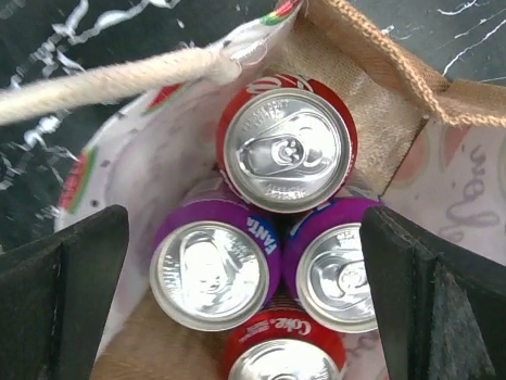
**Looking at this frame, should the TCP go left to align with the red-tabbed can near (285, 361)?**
No.

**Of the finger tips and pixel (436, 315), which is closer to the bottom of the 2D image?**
Pixel (436, 315).

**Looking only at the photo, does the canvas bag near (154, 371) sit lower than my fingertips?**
Yes.

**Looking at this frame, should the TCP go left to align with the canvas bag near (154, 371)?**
Yes.

